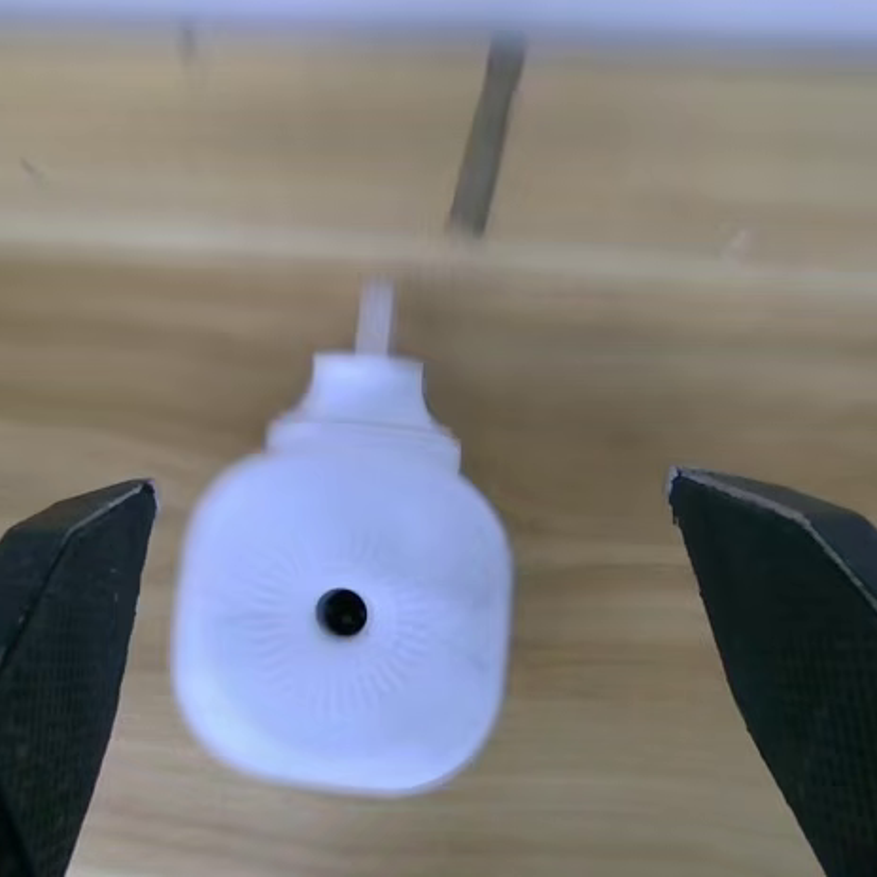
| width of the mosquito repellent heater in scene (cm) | 5.4 |
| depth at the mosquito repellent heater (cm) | 11.9 |
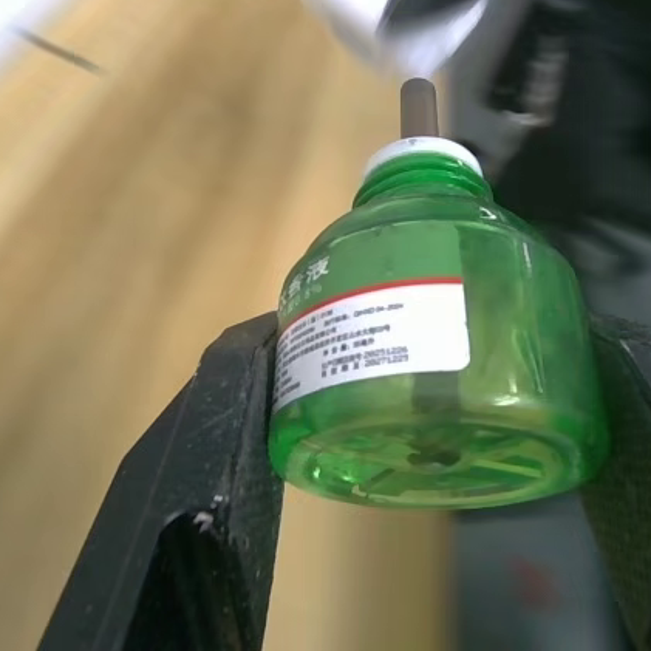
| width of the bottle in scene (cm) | 3.8 |
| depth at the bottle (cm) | 6.4 |
